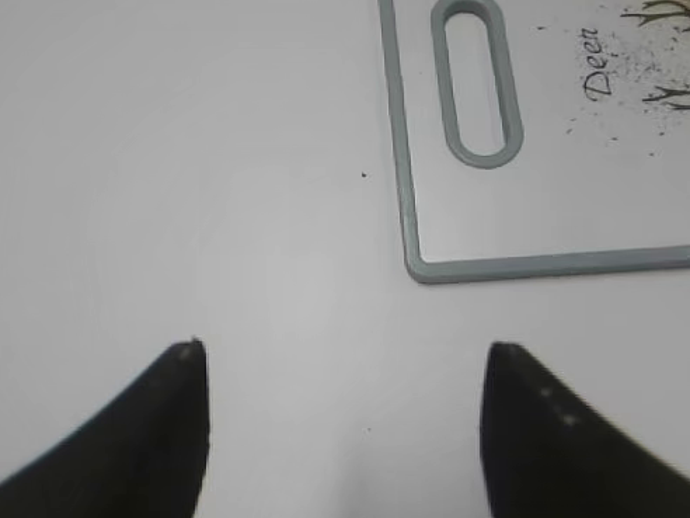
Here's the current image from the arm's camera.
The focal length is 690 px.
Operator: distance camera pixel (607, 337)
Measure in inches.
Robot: Looks like 13.1 inches.
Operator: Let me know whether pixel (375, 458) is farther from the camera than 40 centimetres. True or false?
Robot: false
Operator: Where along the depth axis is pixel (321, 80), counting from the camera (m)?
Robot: Approximately 0.381 metres.
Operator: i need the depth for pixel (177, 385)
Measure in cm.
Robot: 9.9 centimetres or so.
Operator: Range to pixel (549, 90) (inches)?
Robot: Close to 14.4 inches.
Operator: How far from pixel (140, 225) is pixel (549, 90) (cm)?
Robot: The distance is about 22.8 centimetres.
